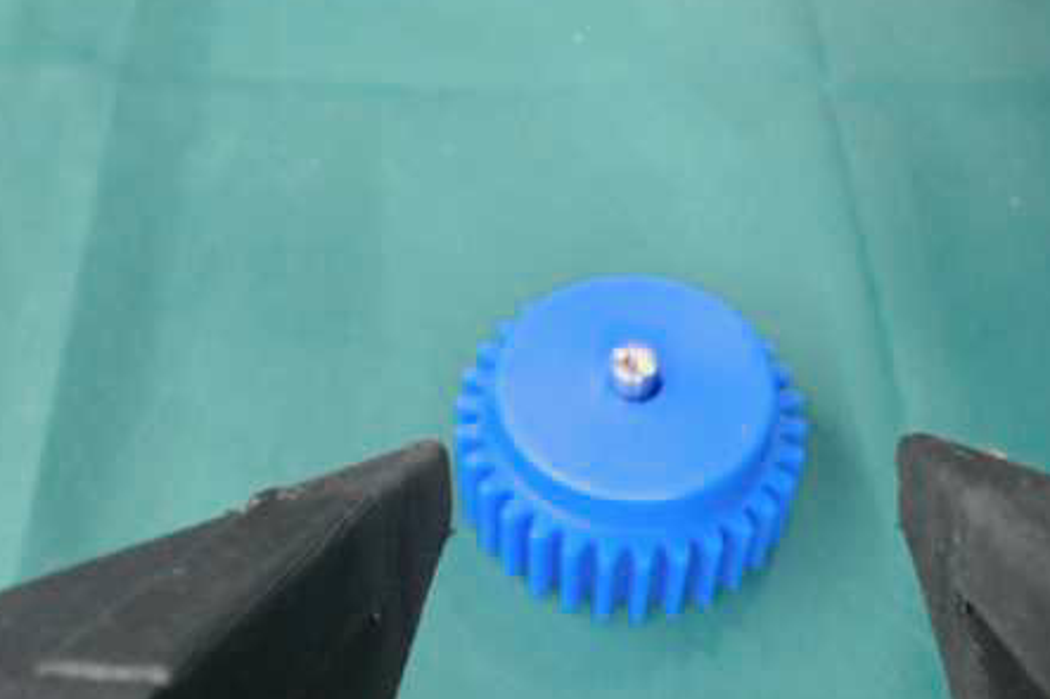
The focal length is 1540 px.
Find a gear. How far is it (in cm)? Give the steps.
Position in the image: (629, 444)
Opposite edges: (630, 276), (630, 617)
Span in pixels = 617 - 276 = 341 px
Actual span ≈ 9.4 cm
Distance = focal length * actual span / span in pixels = 1540 * 9.4 / 341 = 42.5 cm
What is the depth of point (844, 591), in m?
0.408
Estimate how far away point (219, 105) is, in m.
0.498
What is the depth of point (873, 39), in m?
0.549
